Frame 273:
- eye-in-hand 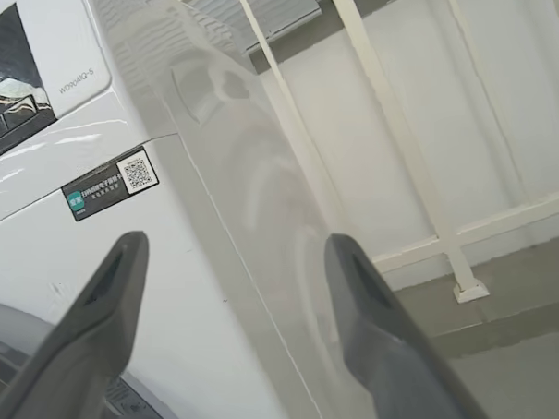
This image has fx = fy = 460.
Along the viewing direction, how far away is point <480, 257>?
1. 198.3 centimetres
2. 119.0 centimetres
2.
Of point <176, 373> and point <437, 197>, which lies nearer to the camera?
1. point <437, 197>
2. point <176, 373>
2.
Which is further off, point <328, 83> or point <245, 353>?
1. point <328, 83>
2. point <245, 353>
1.
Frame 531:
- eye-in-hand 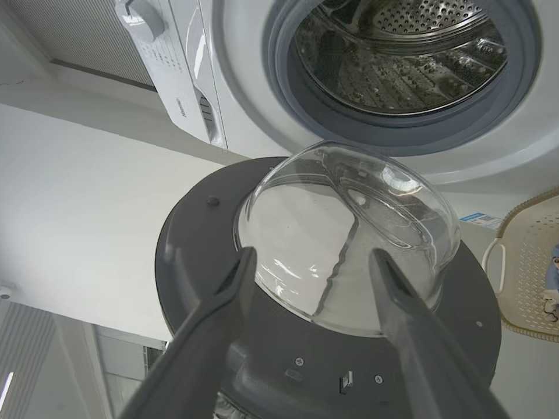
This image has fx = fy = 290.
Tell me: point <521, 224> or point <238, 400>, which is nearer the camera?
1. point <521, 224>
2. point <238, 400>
2.
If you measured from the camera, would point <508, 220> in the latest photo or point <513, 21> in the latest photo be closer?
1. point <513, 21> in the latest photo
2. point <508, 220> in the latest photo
1.
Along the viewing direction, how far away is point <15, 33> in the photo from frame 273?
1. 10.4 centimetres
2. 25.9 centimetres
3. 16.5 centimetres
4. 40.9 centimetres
2.
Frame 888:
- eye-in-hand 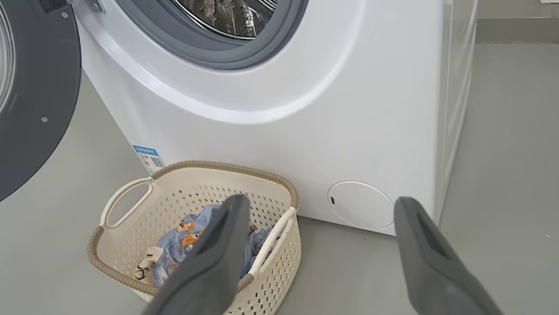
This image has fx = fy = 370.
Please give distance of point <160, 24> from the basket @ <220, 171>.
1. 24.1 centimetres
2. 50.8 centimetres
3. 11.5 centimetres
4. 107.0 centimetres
1.
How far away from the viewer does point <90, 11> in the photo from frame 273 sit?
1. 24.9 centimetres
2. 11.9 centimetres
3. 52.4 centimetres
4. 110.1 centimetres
1.
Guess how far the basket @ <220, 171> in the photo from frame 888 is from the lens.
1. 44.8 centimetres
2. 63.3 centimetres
2.
